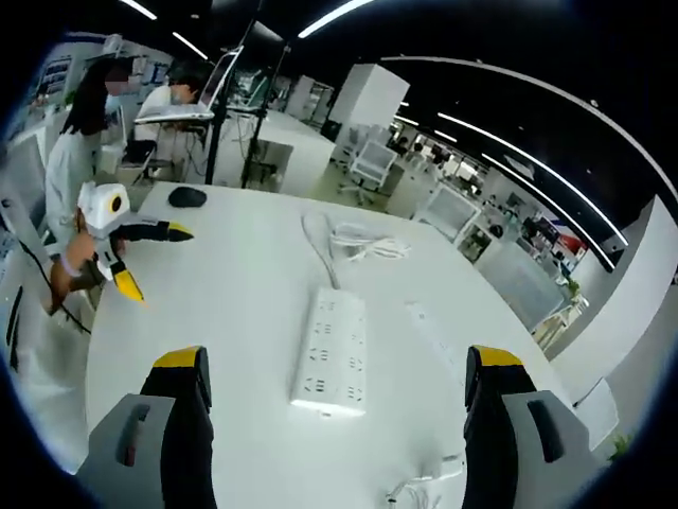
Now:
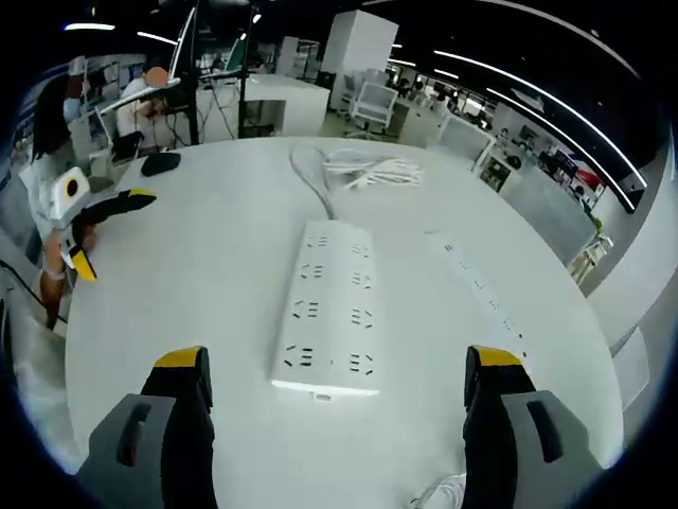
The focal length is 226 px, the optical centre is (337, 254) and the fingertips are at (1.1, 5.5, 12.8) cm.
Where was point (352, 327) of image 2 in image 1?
[349, 369]
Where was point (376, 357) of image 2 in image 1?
[364, 390]
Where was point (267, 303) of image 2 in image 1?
[287, 346]
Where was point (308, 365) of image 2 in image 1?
[321, 391]
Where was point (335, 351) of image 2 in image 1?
[339, 383]
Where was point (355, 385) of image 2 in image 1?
[351, 406]
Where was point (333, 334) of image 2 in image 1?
[337, 372]
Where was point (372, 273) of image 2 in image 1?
[364, 332]
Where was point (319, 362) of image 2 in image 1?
[328, 389]
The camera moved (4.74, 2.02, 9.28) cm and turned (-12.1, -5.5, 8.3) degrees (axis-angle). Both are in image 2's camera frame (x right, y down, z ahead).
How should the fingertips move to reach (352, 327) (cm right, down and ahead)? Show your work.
In image 1: (349, 369)
Lens distortion: too large to triangulate
Depth by eye ~ 19.4 cm
Right of the camera ~ 1.3 cm
Down from the camera ~ 6.5 cm
Offset = (right, down, depth) - fingertips = (1.3, 6.5, 19.4) - (1.1, 5.5, 12.8) = (0.2, 1.0, 6.6) cm
Would closing now pinch that exact spot? no
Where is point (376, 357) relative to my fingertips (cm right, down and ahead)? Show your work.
In image 1: (364, 390)
Lens distortion: too large to triangulate
Depth by eye ~ 17.6 cm
Right of the camera ~ 3.4 cm
Down from the camera ~ 8.9 cm
Offset = (right, down, depth) - fingertips = (3.4, 8.9, 17.6) - (1.1, 5.5, 12.8) = (2.3, 3.4, 4.8) cm
Would closing now pinch that exact spot? no
